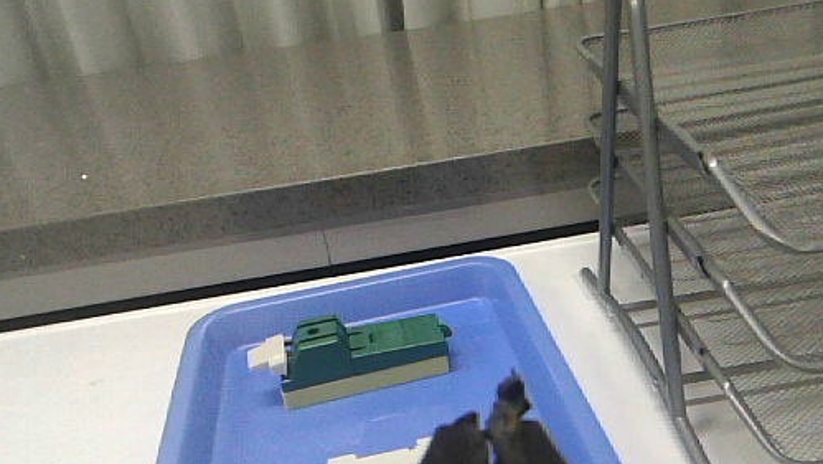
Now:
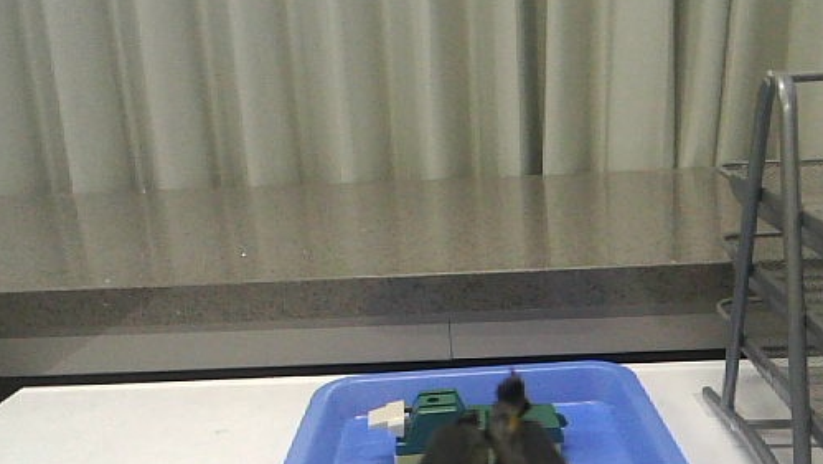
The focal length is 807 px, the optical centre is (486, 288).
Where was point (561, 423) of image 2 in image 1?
[445, 334]
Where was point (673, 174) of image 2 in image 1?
[540, 18]
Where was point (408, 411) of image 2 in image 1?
[288, 345]
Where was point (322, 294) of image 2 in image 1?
[179, 218]
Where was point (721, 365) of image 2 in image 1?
[596, 240]
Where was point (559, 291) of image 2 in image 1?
[431, 184]
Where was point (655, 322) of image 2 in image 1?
[531, 203]
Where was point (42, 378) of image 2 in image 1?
out of view
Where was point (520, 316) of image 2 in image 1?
[394, 214]
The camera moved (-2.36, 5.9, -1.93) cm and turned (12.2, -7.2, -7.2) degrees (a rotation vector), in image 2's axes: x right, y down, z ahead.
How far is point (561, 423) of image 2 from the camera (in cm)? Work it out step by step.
Match in image 1: (445, 334)
Lens distortion: small
With the camera's turn undone = (445, 334) rotated by (-12.2, 7.2, 7.2) degrees = (530, 512)
Disparity in y = 512 − 423 = 89 px
Pixels from centre = 512 − 288 = 224 px
Depth = (focal length × move down − pixels from centre × move ahead) / disparity = (807 × 5.9 − 224 × (-1.93)) / 89 = (4761.3 − (-432.32)) / 89 = 5193.62 / 89 = 58.4 cm
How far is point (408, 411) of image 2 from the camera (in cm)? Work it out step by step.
Match in image 1: (288, 345)
Lens distortion: small
With the camera's turn undone = (288, 345) rotated by (-12.2, 7.2, 7.2) degrees = (371, 500)
Disparity in y = 500 − 411 = 89 px
Pixels from centre = 500 − 288 = 212 px
Depth = (focal length × move down − pixels from centre × move ahead) / disparity = (807 × 5.9 − 212 × (-1.93)) / 89 = (4761.3 − (-409.16)) / 89 = 5170.46 / 89 = 58.1 cm
